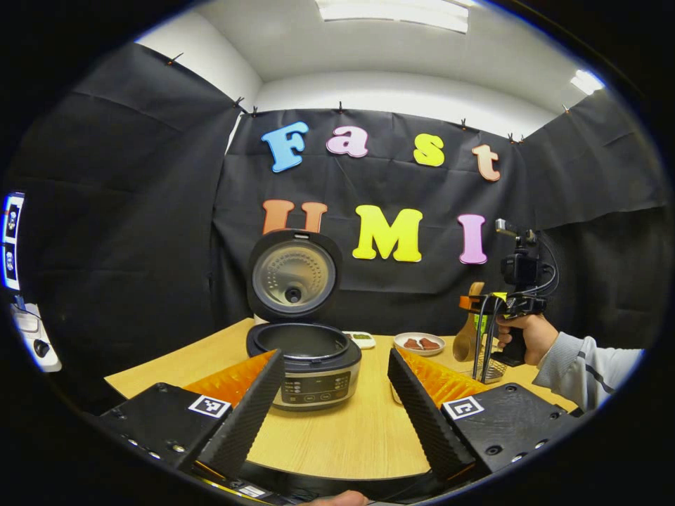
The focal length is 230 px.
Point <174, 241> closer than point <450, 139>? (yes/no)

Yes

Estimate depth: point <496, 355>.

27.9 cm or so.

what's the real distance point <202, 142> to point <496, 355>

Close to 148.5 cm.

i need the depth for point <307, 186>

Roughly 115.4 cm.

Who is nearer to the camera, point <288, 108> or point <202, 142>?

Closer: point <202, 142>

